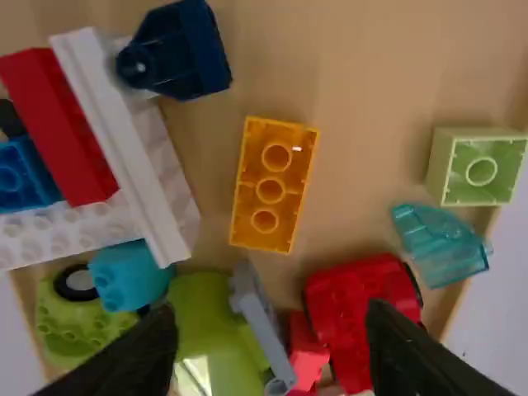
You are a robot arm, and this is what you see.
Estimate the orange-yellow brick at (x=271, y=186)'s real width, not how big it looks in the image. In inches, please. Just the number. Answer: 1.3
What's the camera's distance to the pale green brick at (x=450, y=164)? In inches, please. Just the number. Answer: 5.5
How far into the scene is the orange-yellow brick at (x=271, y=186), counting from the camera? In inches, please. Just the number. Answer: 6.0
